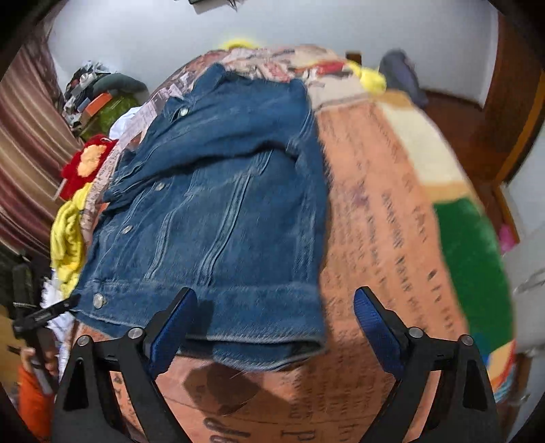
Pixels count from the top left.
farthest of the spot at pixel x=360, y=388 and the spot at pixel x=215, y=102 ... the spot at pixel x=215, y=102
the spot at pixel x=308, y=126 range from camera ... 26.1 cm
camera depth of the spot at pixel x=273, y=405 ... 13.3 cm
